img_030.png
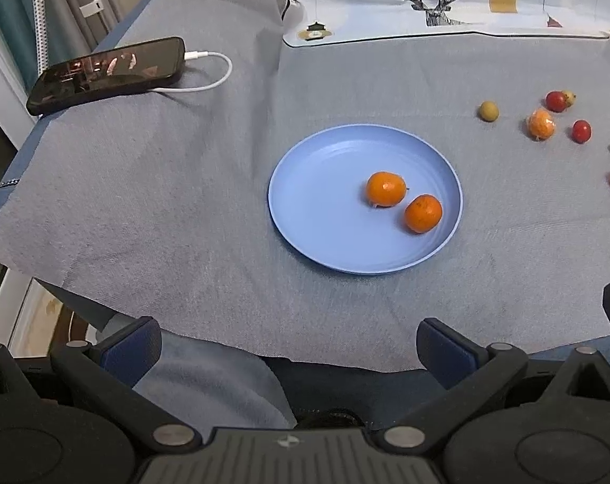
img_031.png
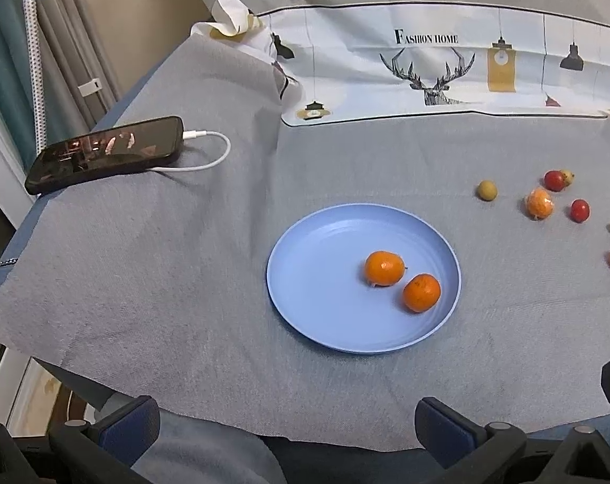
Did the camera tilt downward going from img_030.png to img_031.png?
no

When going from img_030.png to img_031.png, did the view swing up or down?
up

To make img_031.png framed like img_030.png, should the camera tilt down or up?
down

